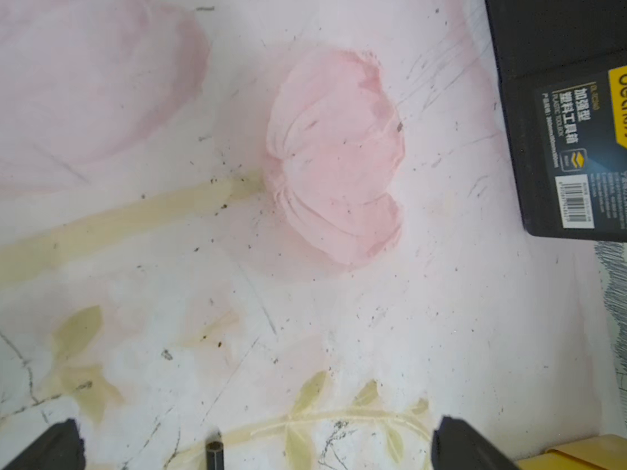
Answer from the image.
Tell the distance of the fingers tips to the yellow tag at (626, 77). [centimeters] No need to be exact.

31

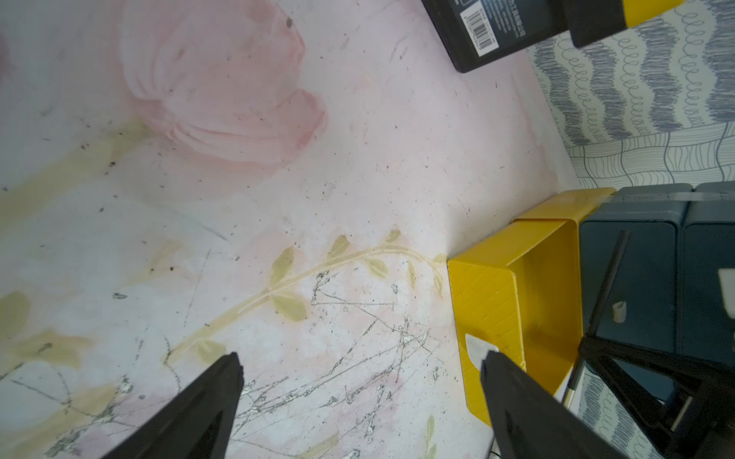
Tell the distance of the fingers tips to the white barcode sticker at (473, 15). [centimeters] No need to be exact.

28

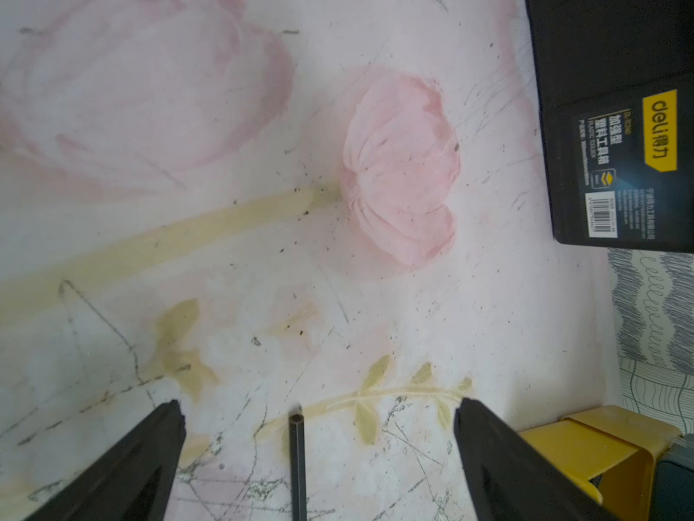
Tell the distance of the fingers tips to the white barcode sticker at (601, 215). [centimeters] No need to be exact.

31

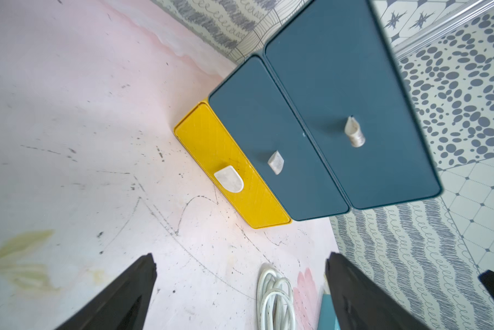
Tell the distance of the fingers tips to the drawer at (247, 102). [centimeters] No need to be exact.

13

